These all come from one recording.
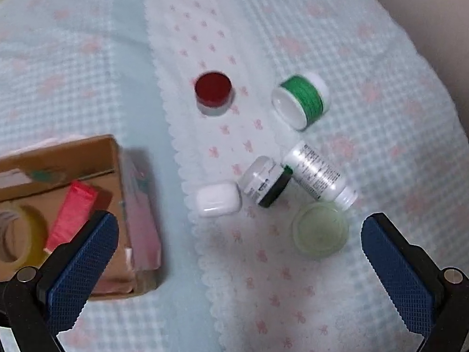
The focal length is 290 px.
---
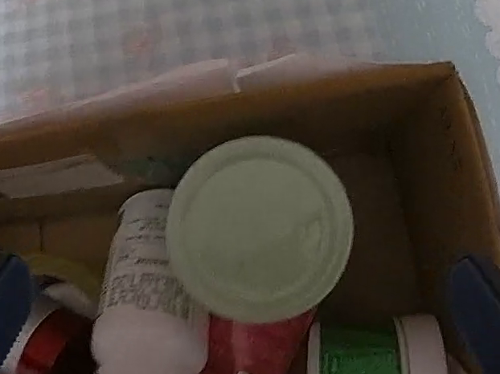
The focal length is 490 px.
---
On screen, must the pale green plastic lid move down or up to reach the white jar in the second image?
down
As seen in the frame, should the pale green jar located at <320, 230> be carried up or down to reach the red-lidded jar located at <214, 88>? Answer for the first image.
up
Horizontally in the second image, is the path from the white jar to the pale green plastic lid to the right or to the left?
right
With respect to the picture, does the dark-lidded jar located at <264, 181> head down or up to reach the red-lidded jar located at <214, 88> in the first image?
up
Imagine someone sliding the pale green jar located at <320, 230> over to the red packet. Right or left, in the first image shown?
left
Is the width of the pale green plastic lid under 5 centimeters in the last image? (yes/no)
No.
